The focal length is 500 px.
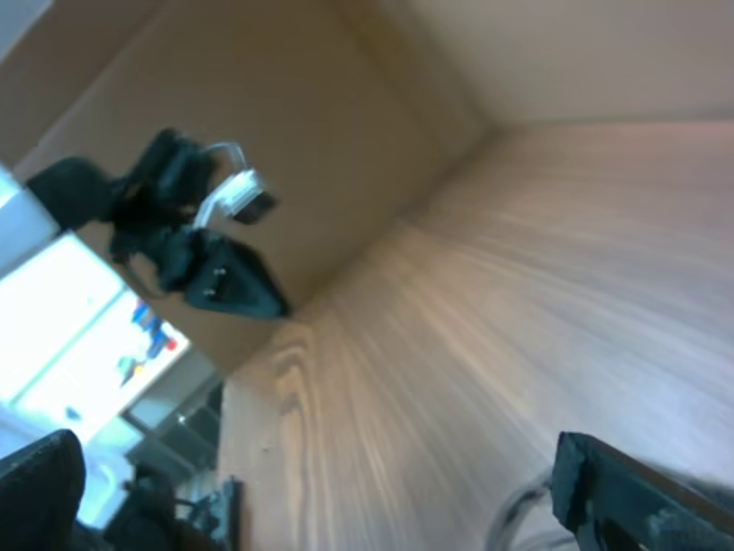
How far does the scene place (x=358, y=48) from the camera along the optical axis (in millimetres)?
941

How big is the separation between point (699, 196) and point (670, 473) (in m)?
0.290

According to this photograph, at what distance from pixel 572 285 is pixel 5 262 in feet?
1.818

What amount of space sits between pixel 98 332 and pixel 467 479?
237.5 cm

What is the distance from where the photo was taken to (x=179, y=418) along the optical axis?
242.7 cm

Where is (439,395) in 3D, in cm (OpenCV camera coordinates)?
(7.8, 13.1, 54.9)

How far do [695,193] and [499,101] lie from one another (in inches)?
19.71

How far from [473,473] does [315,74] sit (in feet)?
2.536

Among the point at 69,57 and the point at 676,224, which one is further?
the point at 69,57

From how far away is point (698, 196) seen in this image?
0.504m

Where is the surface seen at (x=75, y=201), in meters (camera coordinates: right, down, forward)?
(-0.270, -0.069, 0.437)

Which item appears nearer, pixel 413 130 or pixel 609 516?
pixel 609 516

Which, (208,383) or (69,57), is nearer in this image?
(69,57)

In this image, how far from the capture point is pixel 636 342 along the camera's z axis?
431mm

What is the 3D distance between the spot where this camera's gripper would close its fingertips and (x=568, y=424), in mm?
374

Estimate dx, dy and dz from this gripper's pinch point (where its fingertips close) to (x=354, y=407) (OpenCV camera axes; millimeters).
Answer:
(-10, 137, 549)

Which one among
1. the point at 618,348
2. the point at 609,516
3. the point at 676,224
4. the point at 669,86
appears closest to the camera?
the point at 609,516

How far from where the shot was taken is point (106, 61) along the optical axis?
0.873 metres

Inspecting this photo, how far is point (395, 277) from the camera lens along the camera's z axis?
33.19 inches

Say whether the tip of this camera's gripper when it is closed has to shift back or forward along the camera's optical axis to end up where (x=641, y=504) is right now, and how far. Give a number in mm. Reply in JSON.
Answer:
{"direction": "back", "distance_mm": 18}

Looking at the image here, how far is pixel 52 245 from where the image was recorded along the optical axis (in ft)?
1.454

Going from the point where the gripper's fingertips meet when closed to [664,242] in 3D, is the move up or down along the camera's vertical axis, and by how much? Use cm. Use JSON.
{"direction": "up", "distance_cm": 6.6}

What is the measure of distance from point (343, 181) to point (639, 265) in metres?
0.631

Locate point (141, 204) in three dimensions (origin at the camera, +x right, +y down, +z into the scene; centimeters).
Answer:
(-22.3, -7.0, 47.2)

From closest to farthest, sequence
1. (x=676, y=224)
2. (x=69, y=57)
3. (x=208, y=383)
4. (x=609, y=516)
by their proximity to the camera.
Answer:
(x=609, y=516)
(x=676, y=224)
(x=69, y=57)
(x=208, y=383)

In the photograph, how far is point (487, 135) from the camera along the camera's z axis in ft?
3.371

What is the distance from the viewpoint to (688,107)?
1.967 ft
